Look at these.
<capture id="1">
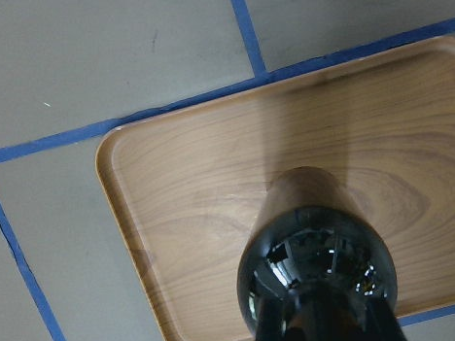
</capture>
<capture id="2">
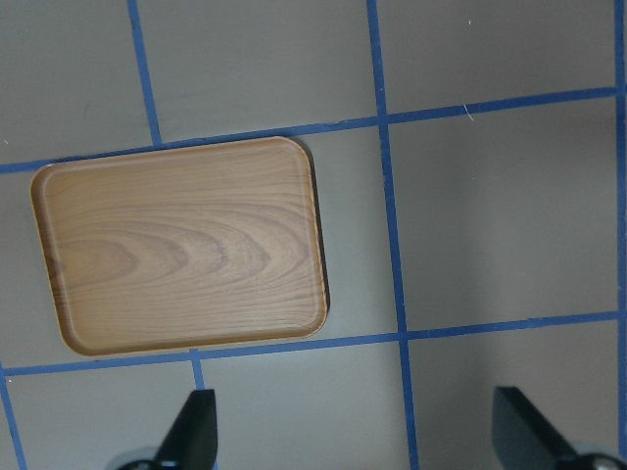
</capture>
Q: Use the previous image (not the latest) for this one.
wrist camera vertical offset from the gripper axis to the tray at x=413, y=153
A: up by 4.3 cm
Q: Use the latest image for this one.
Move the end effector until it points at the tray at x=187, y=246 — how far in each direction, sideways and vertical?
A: left by 15.9 cm; up by 0.8 cm
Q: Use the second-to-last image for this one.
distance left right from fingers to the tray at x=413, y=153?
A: right by 8.7 cm
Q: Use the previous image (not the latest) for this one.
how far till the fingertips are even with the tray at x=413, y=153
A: approximately 21.2 cm
